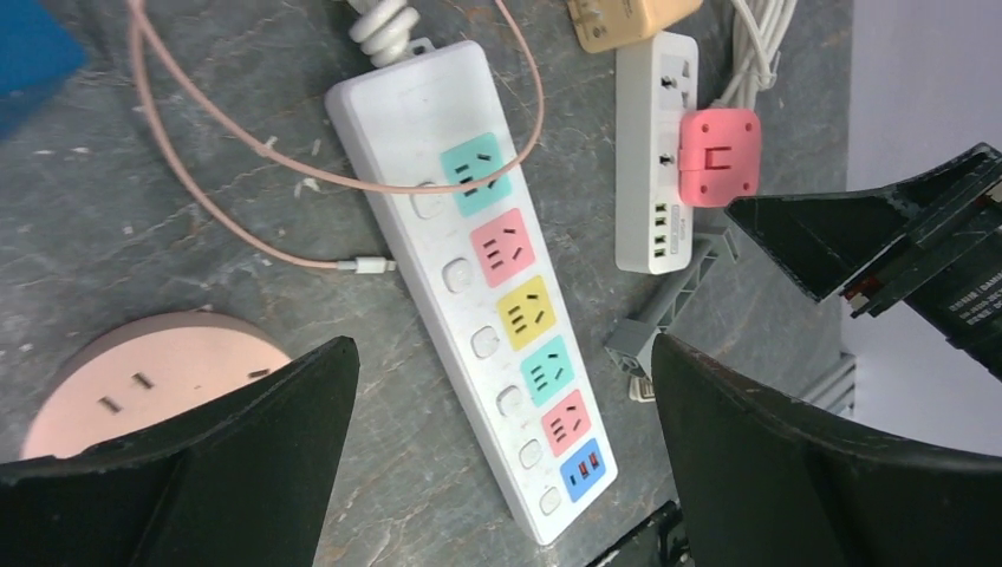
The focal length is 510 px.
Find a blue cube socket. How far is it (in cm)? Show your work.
Location: (583, 469)
Opposite edges: (566, 486), (599, 453)
Size in the image = sqrt((599 - 566)^2 + (486 - 453)^2) = 47 px
True size: about 3.2 cm
Distance = focal length * true size / size in the image = 510 * 3.2 / 47 = 34.7 cm
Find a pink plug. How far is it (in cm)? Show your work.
Location: (721, 130)
Opposite edges: (720, 109), (720, 206)
Size in the image = 206 - 109 = 97 px
True size: about 6.4 cm
Distance = focal length * true size / size in the image = 510 * 6.4 / 97 = 33.6 cm
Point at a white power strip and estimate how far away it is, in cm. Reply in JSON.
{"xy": [415, 112], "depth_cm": 23.5}
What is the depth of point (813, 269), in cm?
28.2
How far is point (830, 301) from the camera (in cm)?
60.3
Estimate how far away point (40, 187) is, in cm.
18.7
